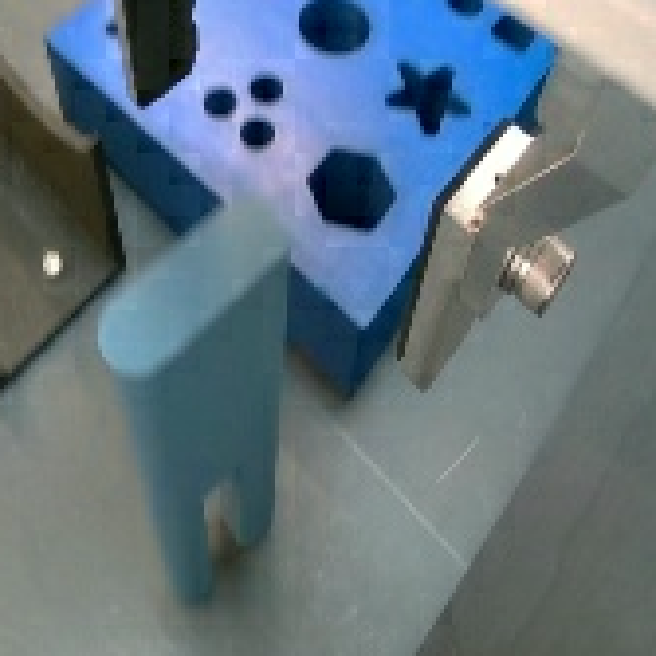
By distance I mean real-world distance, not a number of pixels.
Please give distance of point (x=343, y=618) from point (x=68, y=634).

0.118m

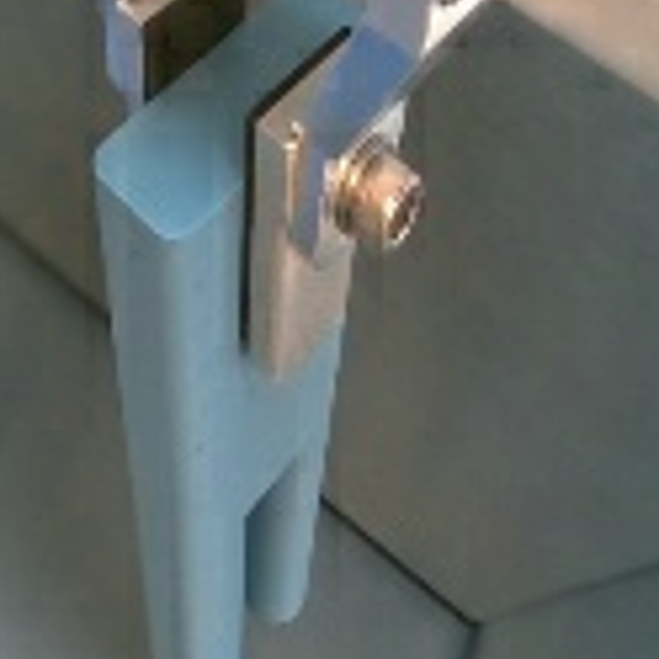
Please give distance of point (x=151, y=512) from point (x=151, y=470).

0.013m

